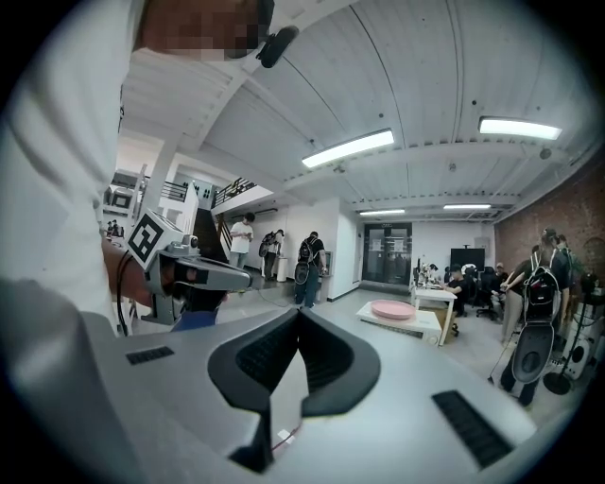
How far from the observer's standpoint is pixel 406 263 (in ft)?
15.21

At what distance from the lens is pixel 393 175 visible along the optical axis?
8.269 feet

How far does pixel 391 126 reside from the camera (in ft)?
4.60

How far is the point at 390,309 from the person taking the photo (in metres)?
0.71

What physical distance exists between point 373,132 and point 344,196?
268.6 cm

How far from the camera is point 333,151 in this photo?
159.7 centimetres

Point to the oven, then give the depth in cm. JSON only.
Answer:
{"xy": [403, 324], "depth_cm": 52.7}

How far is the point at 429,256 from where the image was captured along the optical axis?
155.86 inches

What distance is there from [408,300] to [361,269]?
87.21 inches

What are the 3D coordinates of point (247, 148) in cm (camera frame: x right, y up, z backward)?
(-96.7, 159.7, -216.9)

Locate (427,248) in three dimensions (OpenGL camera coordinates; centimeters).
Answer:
(439.5, -30.3, -403.0)

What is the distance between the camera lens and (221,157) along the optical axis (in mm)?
2169

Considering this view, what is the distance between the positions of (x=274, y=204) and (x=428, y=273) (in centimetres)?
519.5

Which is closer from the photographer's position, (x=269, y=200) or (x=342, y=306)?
(x=342, y=306)

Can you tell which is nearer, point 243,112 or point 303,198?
point 243,112

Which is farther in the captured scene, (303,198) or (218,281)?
(303,198)

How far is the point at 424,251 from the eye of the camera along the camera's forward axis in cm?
408.7

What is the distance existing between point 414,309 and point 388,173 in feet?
9.25
